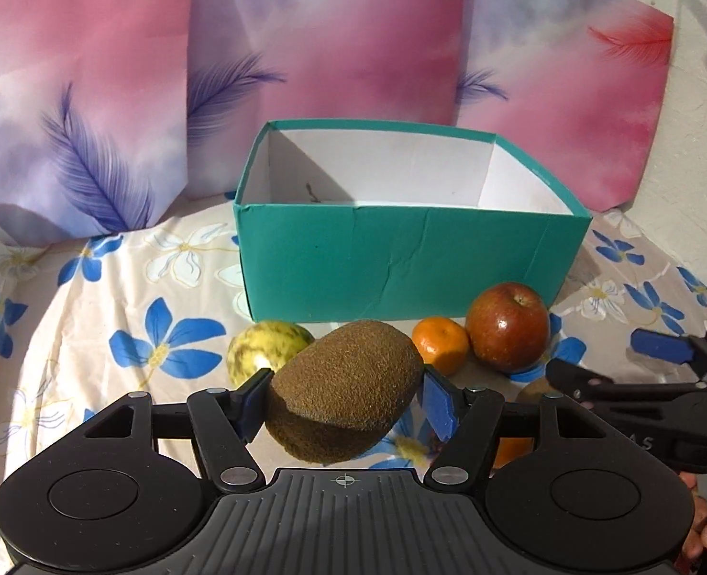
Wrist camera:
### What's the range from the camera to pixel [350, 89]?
Roughly 16.9 inches.

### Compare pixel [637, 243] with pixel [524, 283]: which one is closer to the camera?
Pixel [524, 283].

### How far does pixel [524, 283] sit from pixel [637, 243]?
Roughly 14.2 inches.

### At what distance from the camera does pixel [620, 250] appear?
Roughly 16.6 inches.

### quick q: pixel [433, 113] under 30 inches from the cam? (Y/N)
Y.

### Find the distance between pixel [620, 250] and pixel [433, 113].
Roughly 14.0 inches.

